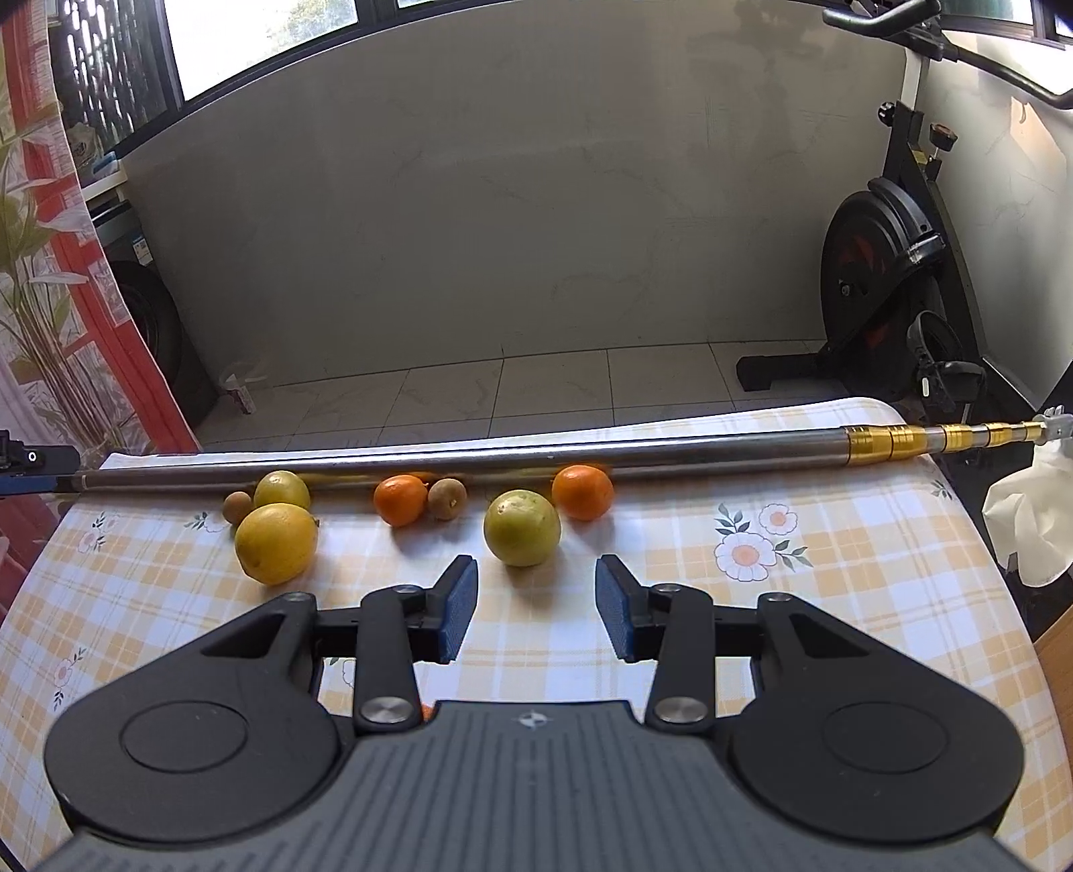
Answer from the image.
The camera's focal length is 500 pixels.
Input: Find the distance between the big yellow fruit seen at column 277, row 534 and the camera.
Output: approx. 11.8 in
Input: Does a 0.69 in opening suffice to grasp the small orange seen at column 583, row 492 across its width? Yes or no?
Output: no
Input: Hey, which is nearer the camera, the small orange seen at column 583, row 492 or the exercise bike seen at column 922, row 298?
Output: the small orange
